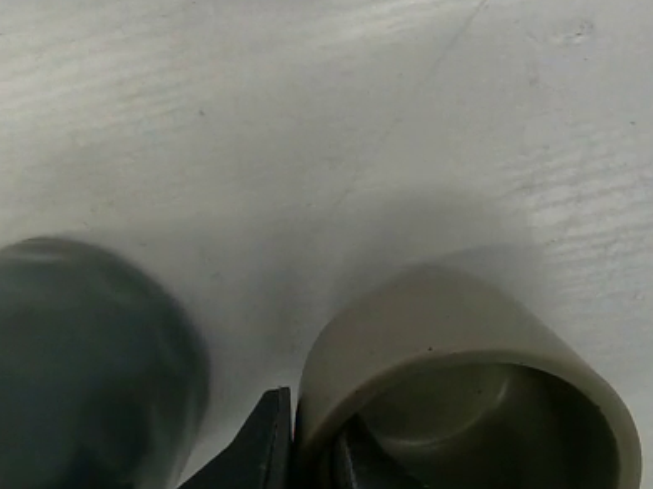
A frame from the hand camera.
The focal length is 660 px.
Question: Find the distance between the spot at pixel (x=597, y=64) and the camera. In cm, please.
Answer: It's 15.0 cm away.

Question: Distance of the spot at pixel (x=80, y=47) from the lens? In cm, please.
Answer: Around 16.4 cm.

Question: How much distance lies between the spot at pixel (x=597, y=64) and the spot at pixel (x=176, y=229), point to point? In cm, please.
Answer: It comes to 10.9 cm.

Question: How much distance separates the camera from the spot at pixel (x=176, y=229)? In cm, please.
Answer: Looks like 17.5 cm.

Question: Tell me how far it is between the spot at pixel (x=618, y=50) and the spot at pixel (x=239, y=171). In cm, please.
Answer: My estimate is 9.2 cm.

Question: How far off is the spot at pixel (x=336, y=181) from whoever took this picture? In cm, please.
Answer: Its depth is about 16.6 cm.

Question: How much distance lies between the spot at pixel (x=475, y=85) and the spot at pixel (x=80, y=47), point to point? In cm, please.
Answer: They're about 9.6 cm apart.

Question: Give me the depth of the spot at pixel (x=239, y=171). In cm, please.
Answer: That's 16.8 cm.

